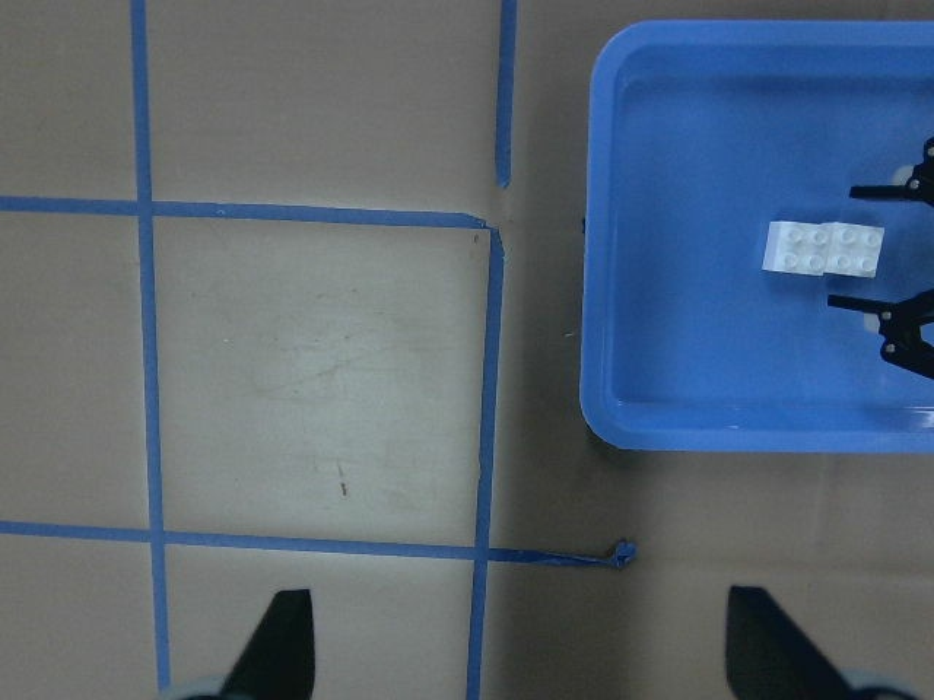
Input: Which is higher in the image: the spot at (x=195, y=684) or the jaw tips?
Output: the jaw tips
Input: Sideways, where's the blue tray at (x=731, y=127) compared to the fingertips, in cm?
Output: 15.4 to the right
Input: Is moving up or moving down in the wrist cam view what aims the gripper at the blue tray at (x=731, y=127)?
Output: up
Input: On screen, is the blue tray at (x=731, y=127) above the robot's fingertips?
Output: yes
